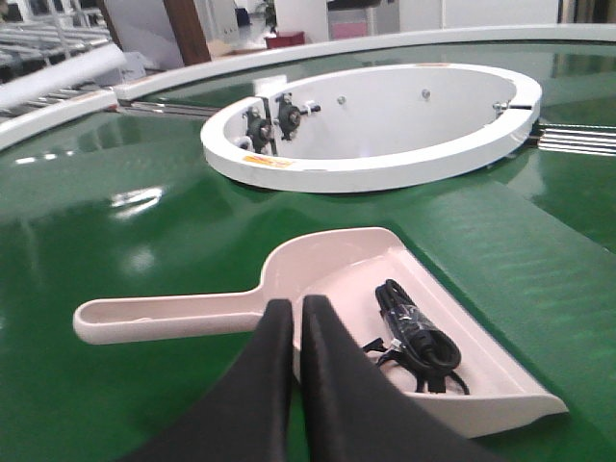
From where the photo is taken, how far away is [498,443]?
0.961ft

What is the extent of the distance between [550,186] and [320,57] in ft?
3.88

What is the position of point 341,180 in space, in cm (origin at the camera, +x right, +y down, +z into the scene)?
(5.9, -3.9, 61.7)

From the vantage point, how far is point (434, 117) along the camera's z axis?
1.09 metres

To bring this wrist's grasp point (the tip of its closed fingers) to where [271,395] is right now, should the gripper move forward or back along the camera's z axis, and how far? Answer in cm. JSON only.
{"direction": "back", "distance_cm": 4.4}

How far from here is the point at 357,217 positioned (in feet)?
1.88

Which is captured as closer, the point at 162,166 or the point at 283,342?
the point at 283,342

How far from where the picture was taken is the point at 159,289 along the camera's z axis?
49.3 centimetres

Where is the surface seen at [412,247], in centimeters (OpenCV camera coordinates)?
(12.2, 3.9, 49.7)

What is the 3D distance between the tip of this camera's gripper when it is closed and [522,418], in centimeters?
23.6

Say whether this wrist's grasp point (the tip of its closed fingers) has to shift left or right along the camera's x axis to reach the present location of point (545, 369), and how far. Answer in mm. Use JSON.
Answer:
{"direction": "right", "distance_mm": 176}

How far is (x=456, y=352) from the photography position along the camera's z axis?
1.082 feet

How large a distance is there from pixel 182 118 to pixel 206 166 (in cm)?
36.6

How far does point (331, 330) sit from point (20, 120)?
4.030 feet

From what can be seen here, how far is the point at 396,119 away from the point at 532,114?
0.44 meters

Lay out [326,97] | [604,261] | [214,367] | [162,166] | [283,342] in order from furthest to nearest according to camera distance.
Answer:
[326,97], [162,166], [604,261], [214,367], [283,342]

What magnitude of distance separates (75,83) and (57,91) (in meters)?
0.07

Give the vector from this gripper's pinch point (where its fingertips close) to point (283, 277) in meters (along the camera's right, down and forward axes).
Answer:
(-0.011, 0.028, 0.290)

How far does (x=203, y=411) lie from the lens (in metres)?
0.07

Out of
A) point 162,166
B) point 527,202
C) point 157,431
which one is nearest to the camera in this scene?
point 157,431

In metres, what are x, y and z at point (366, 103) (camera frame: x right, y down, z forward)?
(0.170, -0.259, 1.150)

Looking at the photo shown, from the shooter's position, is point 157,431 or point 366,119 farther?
point 366,119

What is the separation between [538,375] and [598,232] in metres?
0.22

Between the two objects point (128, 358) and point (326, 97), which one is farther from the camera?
point (326, 97)

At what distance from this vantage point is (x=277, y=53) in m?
1.62

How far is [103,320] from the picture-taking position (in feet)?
1.02

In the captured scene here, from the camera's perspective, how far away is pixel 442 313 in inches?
15.69
